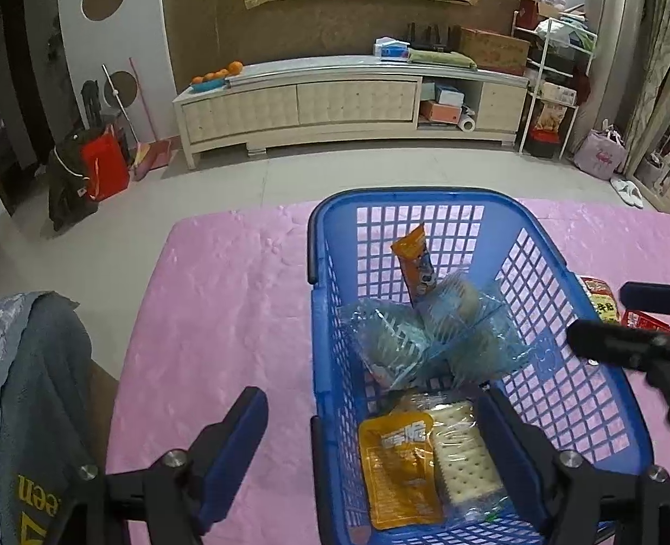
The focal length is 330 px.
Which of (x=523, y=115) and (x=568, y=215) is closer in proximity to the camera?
(x=568, y=215)

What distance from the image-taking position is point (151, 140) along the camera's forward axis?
164.6 cm

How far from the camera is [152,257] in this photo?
1.098m

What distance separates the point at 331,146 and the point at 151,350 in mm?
1428

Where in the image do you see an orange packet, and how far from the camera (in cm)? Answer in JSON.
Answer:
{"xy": [401, 471], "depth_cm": 21.0}

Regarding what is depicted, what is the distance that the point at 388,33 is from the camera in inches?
55.63

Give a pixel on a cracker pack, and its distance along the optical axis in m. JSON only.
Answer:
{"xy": [466, 458], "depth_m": 0.198}

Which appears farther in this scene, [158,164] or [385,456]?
[158,164]

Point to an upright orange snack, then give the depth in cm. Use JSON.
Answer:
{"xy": [417, 265], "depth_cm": 27.5}

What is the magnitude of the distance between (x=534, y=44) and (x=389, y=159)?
104.5 cm

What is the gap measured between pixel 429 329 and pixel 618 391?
15.4 cm

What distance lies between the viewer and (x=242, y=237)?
42.5cm

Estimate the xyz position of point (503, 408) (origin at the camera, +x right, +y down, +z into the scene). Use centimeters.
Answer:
(5.1, 4.1, 8.6)

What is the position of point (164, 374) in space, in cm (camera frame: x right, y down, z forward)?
(-17.4, 9.7, 29.2)

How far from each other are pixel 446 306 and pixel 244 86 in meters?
1.409

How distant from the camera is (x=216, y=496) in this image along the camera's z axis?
67mm

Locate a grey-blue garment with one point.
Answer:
[2, 398]

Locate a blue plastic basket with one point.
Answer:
(604, 371)

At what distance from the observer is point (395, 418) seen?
0.230 m

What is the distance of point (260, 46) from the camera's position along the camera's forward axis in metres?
1.426

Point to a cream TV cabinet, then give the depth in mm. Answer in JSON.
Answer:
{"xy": [355, 100], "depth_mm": 1374}

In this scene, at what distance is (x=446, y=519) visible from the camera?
0.182 m

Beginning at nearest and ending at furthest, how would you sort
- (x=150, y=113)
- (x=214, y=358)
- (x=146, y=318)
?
1. (x=214, y=358)
2. (x=146, y=318)
3. (x=150, y=113)
